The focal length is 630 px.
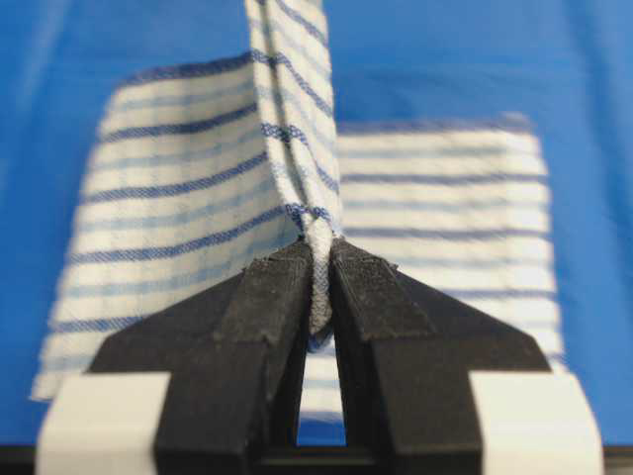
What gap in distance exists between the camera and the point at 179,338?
9.2 cm

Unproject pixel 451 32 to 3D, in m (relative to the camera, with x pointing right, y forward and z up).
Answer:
(0.075, 0.322, 0.103)

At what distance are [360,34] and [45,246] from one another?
0.614 feet

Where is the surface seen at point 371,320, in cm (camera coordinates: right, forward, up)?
(1.0, 9.9, -1.4)

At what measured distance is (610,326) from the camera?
0.795 ft

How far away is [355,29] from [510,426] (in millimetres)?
290

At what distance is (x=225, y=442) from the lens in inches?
2.72

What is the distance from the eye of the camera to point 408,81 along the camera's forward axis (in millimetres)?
308

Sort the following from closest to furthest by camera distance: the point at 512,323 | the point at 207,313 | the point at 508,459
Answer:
the point at 508,459 < the point at 207,313 < the point at 512,323

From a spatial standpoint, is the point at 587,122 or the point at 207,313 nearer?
the point at 207,313

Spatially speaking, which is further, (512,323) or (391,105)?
(391,105)

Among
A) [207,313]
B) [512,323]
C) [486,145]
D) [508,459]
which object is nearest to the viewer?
[508,459]

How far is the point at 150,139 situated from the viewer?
11.06 inches

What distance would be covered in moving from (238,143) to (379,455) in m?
0.204

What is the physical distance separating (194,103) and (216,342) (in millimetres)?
209

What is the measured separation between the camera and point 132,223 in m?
0.265

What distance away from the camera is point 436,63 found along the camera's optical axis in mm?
312

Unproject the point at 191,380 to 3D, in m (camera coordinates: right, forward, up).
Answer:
(-0.014, 0.079, -0.018)

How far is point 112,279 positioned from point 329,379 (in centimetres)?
9.7

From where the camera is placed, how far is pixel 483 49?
0.315m

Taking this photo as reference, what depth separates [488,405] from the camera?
71 mm

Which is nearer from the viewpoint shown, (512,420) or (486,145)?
(512,420)

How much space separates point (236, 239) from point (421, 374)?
0.579ft
